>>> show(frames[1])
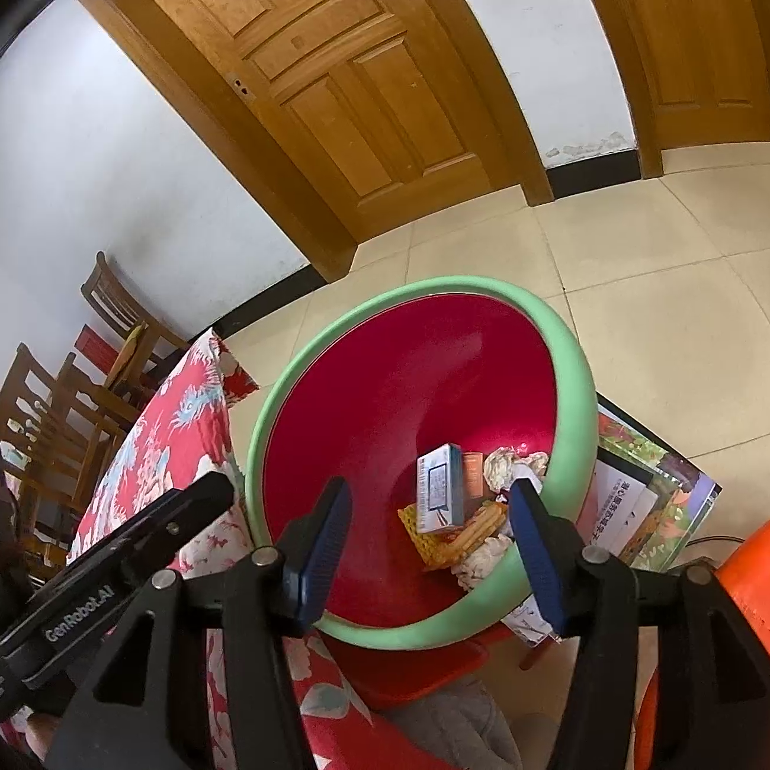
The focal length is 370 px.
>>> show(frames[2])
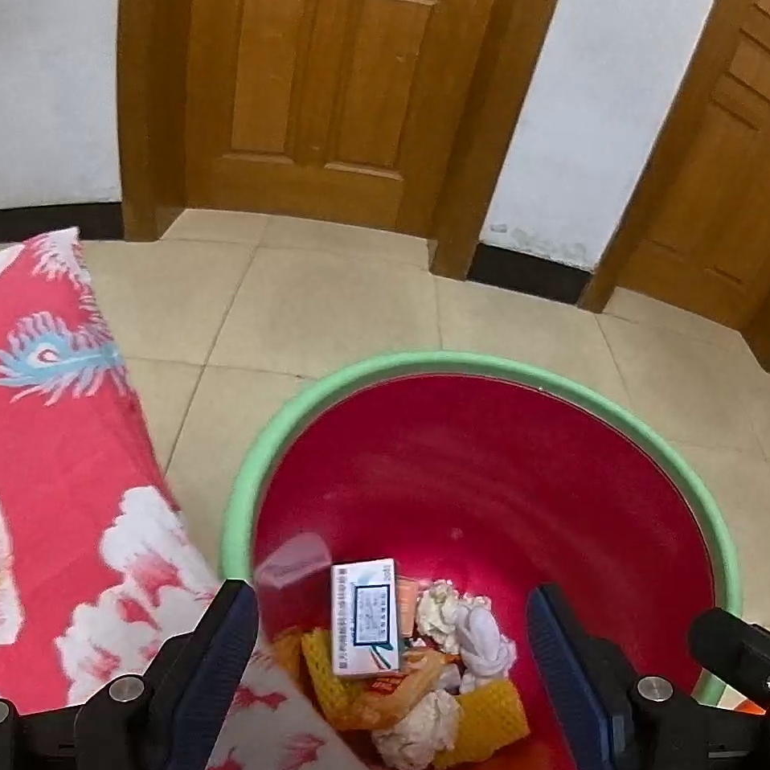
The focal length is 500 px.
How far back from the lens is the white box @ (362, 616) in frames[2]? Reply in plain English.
Around 0.358 m.

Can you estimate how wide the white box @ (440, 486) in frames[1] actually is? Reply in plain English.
I'd estimate 0.052 m.

